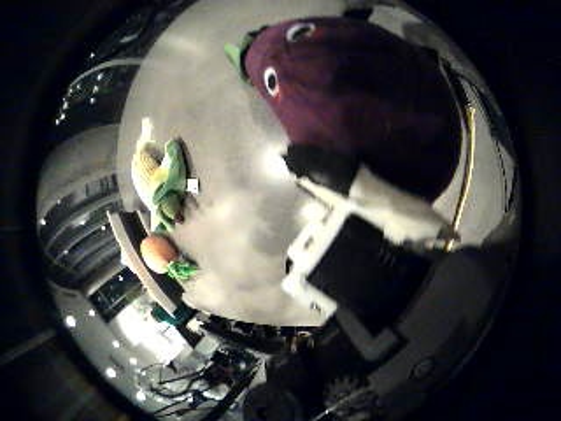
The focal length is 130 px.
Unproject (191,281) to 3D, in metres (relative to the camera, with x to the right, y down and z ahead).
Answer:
(-0.269, 0.228, 0.328)

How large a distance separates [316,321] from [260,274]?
0.472 ft

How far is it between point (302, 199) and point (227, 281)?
0.227m

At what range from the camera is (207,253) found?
0.219 m

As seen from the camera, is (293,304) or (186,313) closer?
(293,304)

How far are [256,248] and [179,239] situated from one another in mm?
213

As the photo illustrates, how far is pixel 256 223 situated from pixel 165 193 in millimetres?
131

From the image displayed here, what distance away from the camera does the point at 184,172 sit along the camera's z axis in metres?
0.152

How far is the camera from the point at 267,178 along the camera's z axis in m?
0.128

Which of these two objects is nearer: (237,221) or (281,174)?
(281,174)

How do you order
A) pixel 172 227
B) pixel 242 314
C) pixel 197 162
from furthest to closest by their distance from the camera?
pixel 242 314
pixel 172 227
pixel 197 162

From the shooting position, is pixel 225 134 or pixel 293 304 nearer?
pixel 225 134

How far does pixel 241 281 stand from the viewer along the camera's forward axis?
0.693 ft

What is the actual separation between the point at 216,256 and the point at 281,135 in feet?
0.703

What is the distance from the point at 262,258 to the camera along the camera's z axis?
0.558ft

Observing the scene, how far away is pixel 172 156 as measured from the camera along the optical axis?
5.61 inches

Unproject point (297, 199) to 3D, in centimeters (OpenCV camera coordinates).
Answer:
(1.7, -0.8, 12.5)

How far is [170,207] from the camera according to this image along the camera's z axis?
5.89 inches

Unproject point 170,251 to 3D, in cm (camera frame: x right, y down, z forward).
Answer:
(-26.4, 10.7, 25.6)

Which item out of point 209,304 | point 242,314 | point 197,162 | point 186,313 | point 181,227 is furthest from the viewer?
point 186,313

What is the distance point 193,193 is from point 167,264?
8.35 inches

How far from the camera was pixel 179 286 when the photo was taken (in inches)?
11.88

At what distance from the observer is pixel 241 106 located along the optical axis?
0.362 ft
